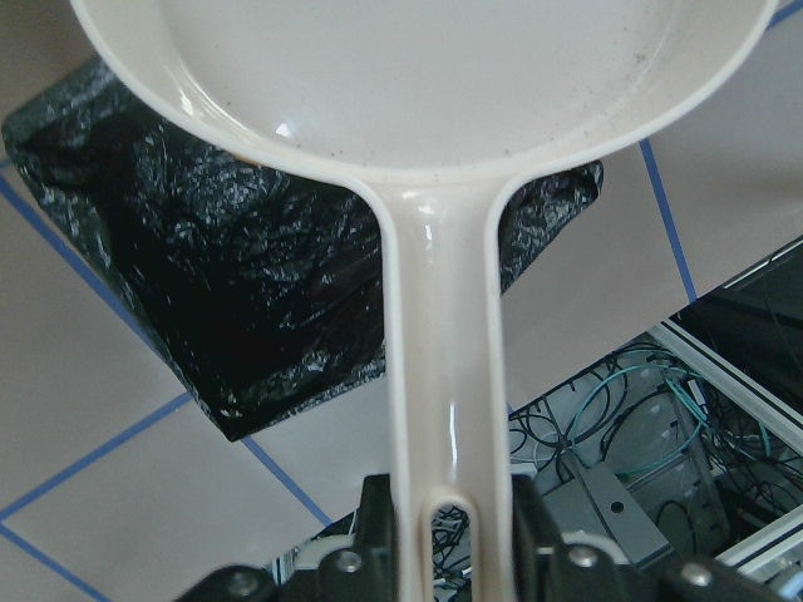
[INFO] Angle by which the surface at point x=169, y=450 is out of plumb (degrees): 90
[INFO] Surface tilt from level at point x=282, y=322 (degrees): 6
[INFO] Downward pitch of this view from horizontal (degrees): 64
